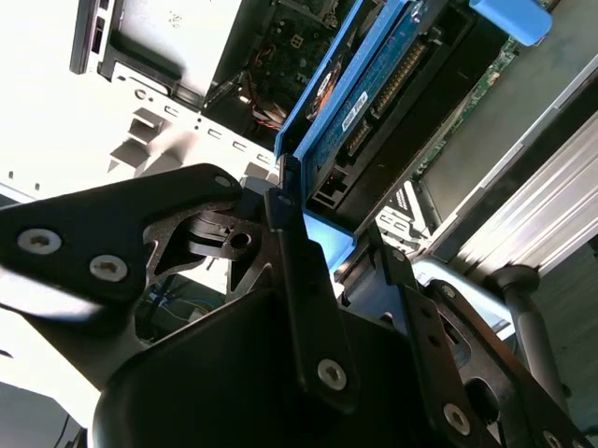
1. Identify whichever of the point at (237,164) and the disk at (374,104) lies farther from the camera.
The more distant is the point at (237,164).
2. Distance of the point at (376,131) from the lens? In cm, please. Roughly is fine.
About 12 cm.
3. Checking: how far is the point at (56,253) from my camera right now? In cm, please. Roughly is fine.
About 7 cm.
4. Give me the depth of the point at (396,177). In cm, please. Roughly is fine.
The camera is 13 cm from the point at (396,177).
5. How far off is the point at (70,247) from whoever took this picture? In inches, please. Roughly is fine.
I'd say 3 in.
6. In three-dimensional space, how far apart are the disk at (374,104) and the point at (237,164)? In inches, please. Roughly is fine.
Somewhere around 15 in.
